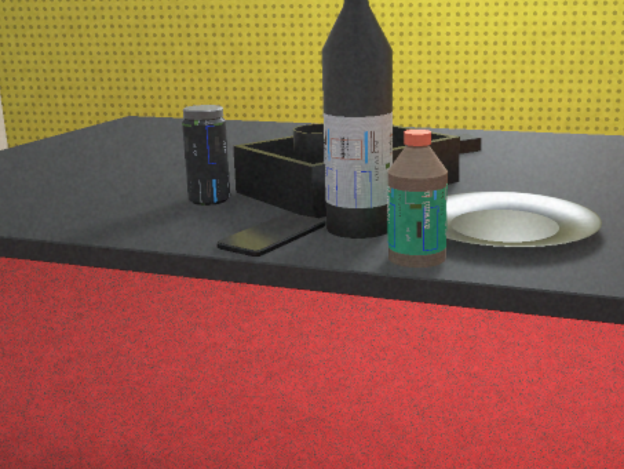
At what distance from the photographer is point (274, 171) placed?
1.065 m

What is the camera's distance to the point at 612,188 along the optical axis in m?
1.115

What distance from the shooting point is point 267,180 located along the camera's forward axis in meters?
1.084

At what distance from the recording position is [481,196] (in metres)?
1.046

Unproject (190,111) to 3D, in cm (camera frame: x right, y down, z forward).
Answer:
(-17.2, -17.7, 105.8)

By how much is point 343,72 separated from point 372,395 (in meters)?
1.352

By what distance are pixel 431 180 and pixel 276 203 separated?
1.113ft

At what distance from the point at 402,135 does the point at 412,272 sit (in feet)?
1.604

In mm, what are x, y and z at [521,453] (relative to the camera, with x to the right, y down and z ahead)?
(507, 526, 1766)

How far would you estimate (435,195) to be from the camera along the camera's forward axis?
0.802 m

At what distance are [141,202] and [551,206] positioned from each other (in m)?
0.605

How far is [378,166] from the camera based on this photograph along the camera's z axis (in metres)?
0.906

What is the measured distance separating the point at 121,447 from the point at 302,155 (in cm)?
110.1

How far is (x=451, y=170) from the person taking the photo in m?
1.165

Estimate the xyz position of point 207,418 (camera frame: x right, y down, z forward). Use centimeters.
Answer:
(-27.2, 48.2, 198.7)

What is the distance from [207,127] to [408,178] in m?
0.378

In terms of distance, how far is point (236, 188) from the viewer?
1.162 meters

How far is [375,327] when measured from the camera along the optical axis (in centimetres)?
245.5
